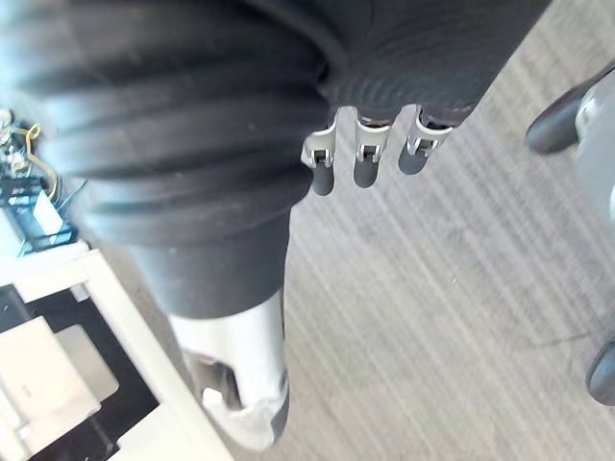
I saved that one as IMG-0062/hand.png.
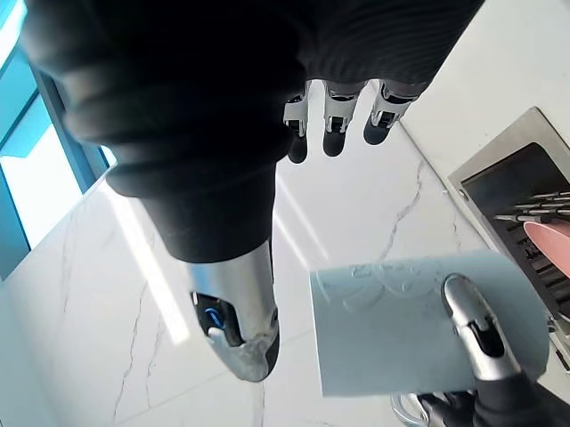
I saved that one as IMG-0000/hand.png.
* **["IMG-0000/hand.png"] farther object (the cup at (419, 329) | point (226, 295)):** cup at (419, 329)
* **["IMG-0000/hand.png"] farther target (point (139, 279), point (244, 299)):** point (139, 279)
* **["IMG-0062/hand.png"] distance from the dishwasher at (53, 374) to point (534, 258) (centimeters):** 120.1
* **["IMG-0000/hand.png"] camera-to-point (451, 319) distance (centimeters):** 10.3
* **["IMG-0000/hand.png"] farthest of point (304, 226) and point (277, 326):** point (304, 226)
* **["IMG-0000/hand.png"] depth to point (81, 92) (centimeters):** 4.8
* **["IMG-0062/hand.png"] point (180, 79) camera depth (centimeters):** 4.8
